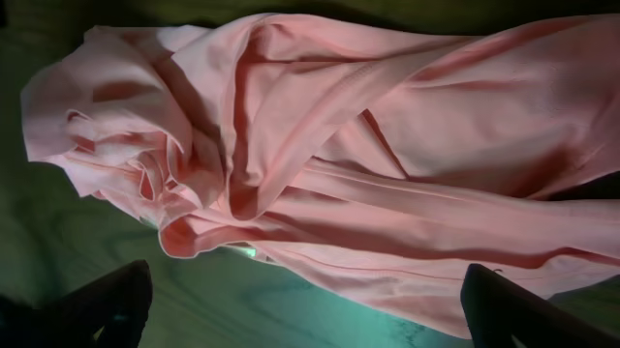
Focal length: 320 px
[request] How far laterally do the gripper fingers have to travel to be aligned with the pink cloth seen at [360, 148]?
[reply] 3.3 centimeters right
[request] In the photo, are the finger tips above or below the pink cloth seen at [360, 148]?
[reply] below
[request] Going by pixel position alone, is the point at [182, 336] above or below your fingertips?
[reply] below
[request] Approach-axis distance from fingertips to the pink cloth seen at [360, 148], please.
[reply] 11.6 centimeters
